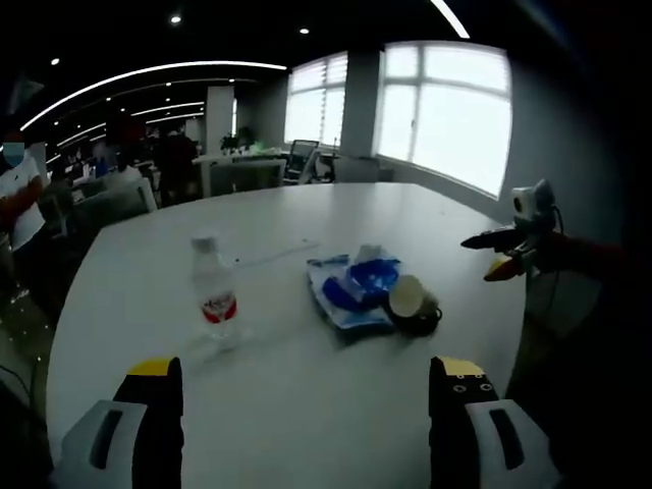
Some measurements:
The nearer to the camera, of point (325, 253) and point (473, 231), is point (325, 253).
From the camera's viewpoint, the farther of point (293, 78) and point (447, 256) is point (293, 78).
In camera coordinates, point (157, 358) has a depth of 24.4 cm.
Point (321, 420) sits 20.6 cm from the camera.
In the real scene, point (410, 379) and point (321, 420) are separated by 13.5 cm, point to point.
The z-distance from the camera to point (410, 379) is 25.0 cm.
